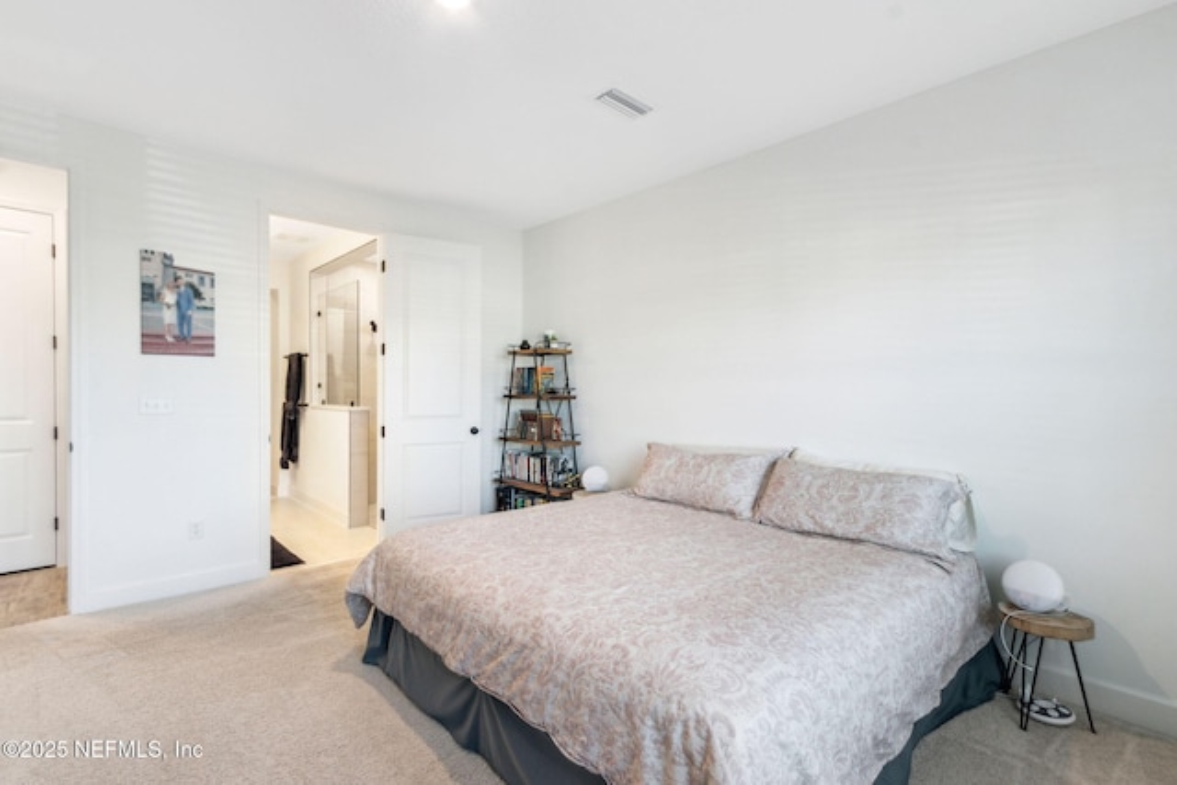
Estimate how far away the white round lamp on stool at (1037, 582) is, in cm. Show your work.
Edge pixels: (1001, 586), (1065, 586)
Physical size across the view ~ 23.4 cm
Size in the image = 1065 - 1001 = 64 px
Focal length ~ 560 px
Distance = focal length * physical size / size in the image = 560 * 23.4 / 64 = 204.8 cm
